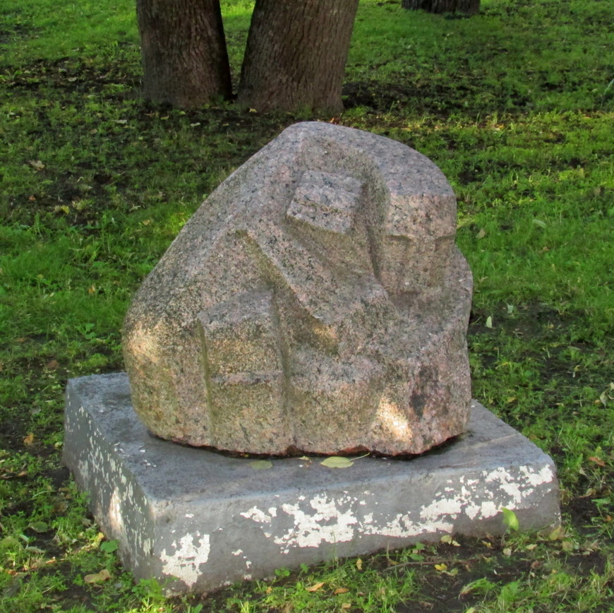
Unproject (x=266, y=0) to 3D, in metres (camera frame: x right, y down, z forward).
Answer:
(-0.38, -2.84, 8.98)

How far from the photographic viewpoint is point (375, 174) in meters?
3.73

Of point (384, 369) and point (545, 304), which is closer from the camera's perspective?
point (384, 369)

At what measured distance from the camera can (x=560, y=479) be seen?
428 centimetres

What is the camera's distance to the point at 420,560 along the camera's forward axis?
3645 mm

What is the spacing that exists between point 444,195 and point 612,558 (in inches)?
60.3

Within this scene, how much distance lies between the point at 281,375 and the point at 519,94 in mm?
7542

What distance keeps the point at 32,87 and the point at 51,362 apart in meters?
5.86

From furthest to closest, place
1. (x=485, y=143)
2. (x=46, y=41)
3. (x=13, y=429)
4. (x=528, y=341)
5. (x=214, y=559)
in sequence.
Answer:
1. (x=46, y=41)
2. (x=485, y=143)
3. (x=528, y=341)
4. (x=13, y=429)
5. (x=214, y=559)

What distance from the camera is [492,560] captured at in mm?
3678

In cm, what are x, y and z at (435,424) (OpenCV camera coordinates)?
(50, 46, 376)

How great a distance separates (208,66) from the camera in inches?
367

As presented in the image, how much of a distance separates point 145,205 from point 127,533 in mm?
4263

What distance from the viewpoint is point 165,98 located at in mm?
9438

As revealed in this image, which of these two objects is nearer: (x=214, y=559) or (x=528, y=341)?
(x=214, y=559)

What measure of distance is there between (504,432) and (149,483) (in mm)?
1485

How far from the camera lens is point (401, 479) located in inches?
143

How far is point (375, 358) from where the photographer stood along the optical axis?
3.66m

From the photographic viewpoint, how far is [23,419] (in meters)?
4.82

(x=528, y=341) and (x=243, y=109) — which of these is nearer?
(x=528, y=341)

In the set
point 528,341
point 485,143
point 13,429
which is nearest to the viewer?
point 13,429

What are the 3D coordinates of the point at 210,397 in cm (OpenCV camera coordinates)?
(-36, 34, 364)

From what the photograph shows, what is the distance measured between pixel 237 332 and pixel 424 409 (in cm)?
78
